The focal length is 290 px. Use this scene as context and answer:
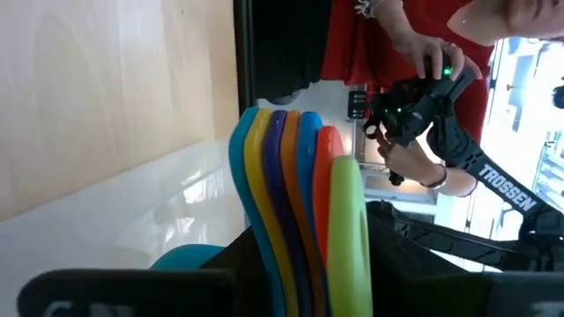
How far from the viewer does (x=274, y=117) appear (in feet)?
0.243

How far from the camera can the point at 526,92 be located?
2.864 m

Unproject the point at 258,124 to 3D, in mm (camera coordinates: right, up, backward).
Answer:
(-7, 9, -72)

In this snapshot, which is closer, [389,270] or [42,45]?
[389,270]

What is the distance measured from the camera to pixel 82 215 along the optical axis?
0.515 ft

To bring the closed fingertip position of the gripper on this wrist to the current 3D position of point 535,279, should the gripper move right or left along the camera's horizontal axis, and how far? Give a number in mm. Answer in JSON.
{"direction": "right", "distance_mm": 21}

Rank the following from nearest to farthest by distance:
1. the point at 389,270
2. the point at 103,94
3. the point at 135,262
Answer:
the point at 389,270 → the point at 103,94 → the point at 135,262

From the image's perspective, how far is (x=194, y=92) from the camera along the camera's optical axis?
251 mm

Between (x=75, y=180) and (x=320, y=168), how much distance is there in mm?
151

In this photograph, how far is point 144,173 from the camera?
0.655 ft

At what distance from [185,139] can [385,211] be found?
41.8 cm

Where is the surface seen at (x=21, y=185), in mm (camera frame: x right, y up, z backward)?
(-122, -11, -131)

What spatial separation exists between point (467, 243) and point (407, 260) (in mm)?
624

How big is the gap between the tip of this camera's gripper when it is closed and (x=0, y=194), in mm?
135

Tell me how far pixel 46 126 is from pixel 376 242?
6.33 inches

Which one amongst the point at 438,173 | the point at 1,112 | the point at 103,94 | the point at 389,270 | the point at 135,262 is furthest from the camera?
the point at 438,173

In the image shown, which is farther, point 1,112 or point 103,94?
point 103,94

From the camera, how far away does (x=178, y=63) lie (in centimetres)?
23.0

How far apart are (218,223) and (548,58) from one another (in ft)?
12.314

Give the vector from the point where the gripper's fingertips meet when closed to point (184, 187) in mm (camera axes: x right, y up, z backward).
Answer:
(-95, -2, -133)

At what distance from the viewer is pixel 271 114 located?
75 mm

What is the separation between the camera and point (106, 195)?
171 millimetres

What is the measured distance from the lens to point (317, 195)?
0.207 feet

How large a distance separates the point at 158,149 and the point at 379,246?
18.8 cm

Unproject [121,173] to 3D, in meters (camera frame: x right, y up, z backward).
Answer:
(-0.105, -0.007, -0.182)

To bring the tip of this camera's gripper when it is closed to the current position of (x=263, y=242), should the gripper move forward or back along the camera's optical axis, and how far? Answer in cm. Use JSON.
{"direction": "back", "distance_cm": 4.0}

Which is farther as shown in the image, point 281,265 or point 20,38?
point 20,38
